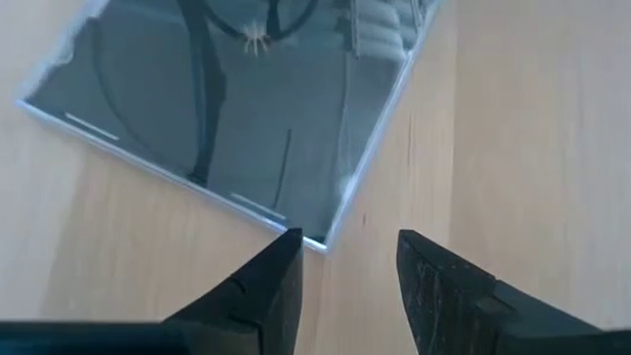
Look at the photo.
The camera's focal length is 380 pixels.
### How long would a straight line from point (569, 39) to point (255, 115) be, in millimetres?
137 millimetres.

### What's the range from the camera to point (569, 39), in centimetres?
16.3 centimetres.

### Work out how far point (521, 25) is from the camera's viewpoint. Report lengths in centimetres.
16.4 centimetres.

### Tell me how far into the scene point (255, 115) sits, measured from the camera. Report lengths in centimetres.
14.6 centimetres.

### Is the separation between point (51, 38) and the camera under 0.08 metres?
No.

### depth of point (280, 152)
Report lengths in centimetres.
14.3 centimetres.

